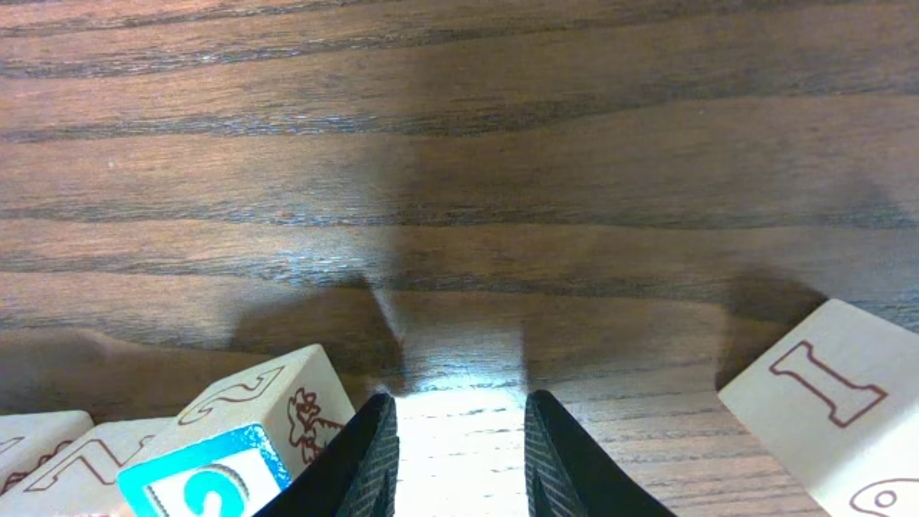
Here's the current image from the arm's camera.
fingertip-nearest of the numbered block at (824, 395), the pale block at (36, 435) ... The numbered block.
